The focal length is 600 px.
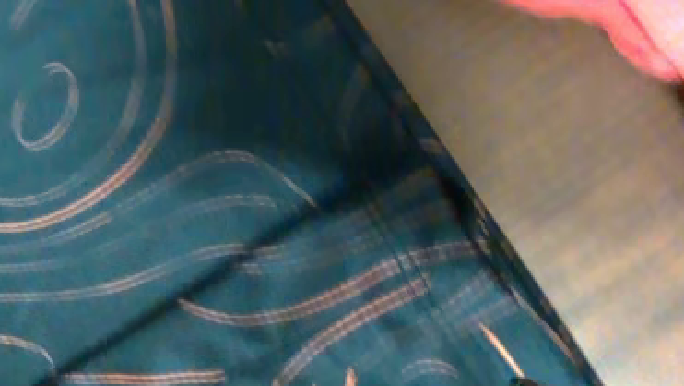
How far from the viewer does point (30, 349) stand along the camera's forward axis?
0.17 metres

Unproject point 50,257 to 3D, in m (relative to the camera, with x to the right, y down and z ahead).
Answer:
(-0.086, 0.019, 0.168)

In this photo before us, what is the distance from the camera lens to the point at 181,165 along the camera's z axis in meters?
0.17

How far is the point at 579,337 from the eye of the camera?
0.17 meters

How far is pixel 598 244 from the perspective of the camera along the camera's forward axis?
0.16m

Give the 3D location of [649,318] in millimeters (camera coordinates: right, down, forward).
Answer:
(80, 33, 164)

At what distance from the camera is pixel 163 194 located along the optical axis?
16.6 centimetres

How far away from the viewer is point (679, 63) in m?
0.14

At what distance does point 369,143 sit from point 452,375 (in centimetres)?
6.7

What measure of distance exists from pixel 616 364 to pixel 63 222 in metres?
0.16

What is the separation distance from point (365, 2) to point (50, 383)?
0.468 ft

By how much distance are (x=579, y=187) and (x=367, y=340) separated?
0.07m

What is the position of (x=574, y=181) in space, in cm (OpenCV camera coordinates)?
(6.0, -0.3, 16.3)

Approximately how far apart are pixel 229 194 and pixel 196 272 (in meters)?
0.02

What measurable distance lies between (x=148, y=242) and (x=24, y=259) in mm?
39

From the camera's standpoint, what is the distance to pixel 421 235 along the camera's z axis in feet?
0.54

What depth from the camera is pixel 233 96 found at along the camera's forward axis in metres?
0.16

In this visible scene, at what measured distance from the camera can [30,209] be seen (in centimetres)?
16.7
